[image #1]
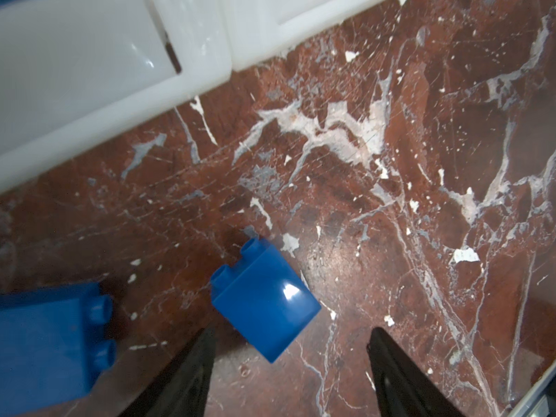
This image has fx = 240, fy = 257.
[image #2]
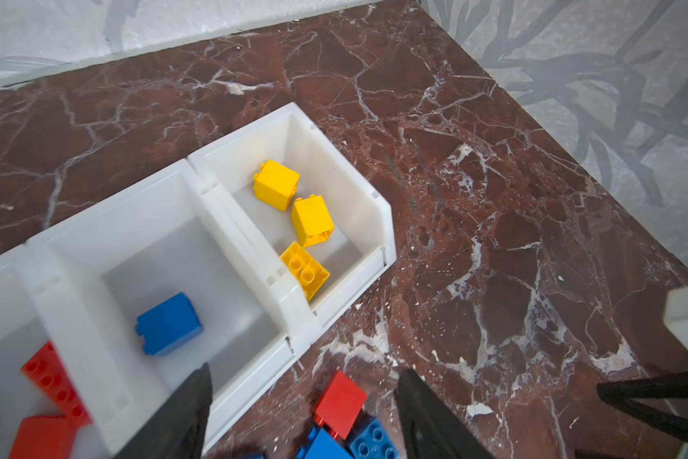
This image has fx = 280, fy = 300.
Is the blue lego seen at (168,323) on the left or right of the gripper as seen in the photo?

left

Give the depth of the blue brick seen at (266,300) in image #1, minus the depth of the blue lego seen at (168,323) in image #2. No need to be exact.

-5 inches

